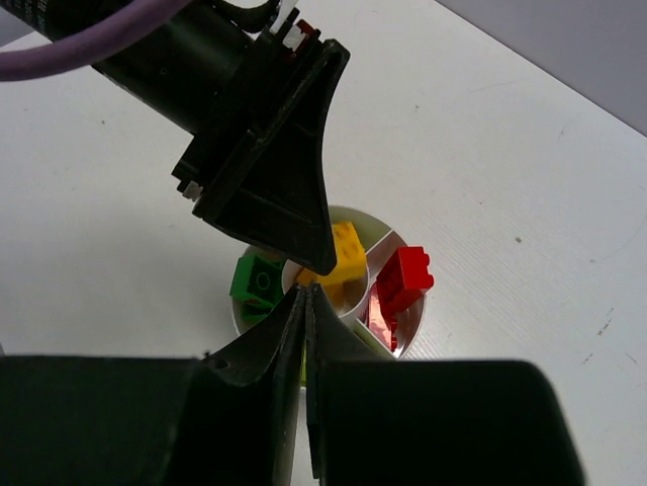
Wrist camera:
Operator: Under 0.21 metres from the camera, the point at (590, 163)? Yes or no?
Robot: no
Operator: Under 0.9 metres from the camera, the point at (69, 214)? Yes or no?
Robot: yes
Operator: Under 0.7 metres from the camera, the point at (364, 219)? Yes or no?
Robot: yes
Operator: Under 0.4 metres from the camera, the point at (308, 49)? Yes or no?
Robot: yes
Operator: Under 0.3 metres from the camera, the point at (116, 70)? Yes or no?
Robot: yes
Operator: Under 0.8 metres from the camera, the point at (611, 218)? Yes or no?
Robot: yes
